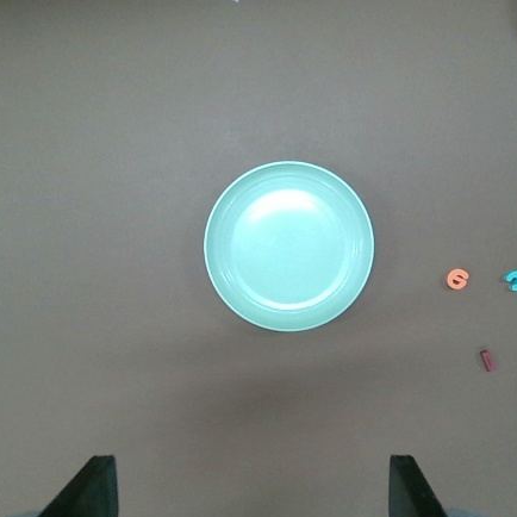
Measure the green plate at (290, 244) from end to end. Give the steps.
True span ≈ 19.7 cm
Edge pixels: (288, 162), (288, 331)
Span in pixels = 331 − 162 = 169 px
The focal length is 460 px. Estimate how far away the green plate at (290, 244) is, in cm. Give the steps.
Distance = focal length × true span ÷ span in pixels = 460 × 19.7 ÷ 169 = 53.6 cm
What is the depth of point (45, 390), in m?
0.581
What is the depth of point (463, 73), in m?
0.538
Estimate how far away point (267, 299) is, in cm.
56.3
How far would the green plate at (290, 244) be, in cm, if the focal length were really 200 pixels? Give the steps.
Distance = focal length × true span ÷ span in pixels = 200 × 19.7 ÷ 169 = 23.3 cm
